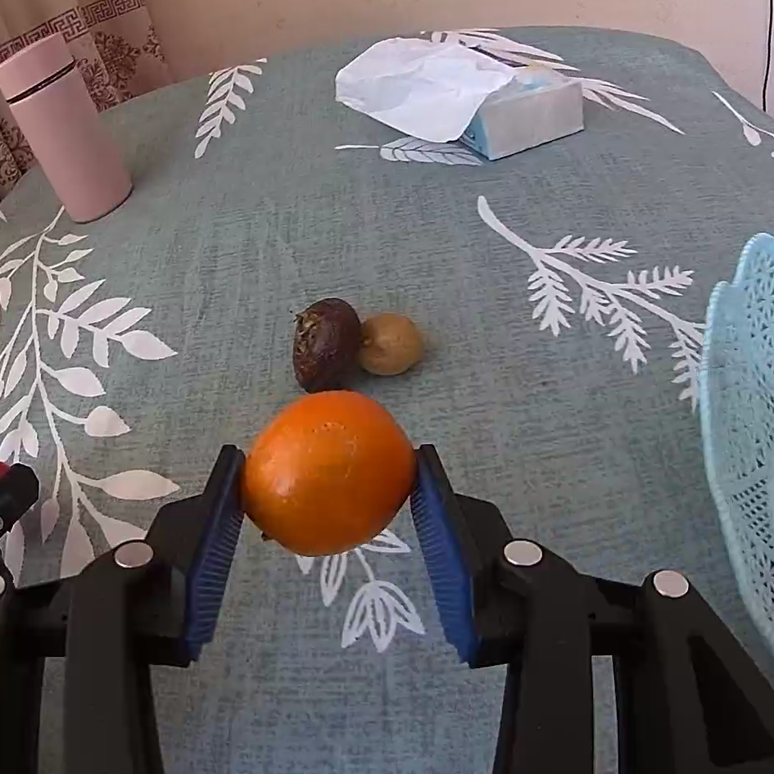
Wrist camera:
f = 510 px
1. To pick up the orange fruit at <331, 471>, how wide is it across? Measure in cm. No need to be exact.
Probably around 4 centimetres.
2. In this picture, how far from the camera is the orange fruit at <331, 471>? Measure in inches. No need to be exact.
I'd estimate 4 inches.
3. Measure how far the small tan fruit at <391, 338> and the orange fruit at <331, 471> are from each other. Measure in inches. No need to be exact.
4 inches or so.
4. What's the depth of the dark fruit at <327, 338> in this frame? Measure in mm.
It's 200 millimetres away.
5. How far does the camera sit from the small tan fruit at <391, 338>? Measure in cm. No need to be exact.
About 20 centimetres from the camera.
